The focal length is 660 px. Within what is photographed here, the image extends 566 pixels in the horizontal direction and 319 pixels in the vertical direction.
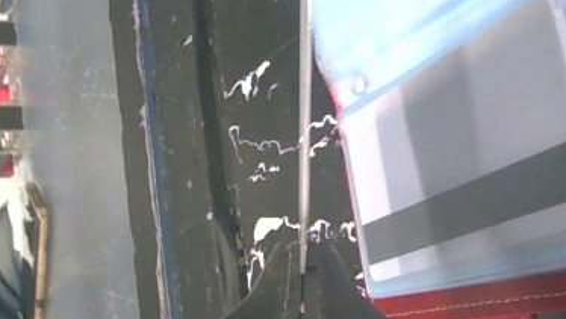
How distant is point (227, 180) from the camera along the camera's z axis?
0.323 meters

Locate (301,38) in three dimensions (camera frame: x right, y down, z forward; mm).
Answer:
(7, -46, 254)

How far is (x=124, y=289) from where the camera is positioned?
17.72 inches

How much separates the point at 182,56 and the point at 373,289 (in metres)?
0.207

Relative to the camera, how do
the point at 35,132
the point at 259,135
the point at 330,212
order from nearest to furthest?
the point at 330,212, the point at 259,135, the point at 35,132

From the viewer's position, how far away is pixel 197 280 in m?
0.354

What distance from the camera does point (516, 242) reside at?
6.12 inches

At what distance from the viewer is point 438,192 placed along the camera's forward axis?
179 millimetres

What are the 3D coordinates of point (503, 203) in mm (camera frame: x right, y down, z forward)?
(54, 11, 159)

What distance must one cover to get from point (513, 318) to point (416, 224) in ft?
0.123

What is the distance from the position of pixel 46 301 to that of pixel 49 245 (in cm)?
6.8

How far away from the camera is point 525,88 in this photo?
153 mm

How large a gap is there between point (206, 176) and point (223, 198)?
0.020m

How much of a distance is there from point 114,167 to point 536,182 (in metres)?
0.364

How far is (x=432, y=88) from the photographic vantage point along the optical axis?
181mm

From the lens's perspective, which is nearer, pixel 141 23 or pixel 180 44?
pixel 180 44

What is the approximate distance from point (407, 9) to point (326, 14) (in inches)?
1.61

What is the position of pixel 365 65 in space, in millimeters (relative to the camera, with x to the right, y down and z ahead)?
(26, -29, 207)

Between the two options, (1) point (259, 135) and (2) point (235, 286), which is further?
(2) point (235, 286)

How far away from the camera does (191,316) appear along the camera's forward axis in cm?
36.2

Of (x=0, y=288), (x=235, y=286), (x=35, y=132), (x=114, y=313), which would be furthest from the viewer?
(x=0, y=288)

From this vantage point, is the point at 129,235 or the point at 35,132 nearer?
the point at 129,235

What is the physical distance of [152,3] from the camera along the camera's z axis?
406 mm
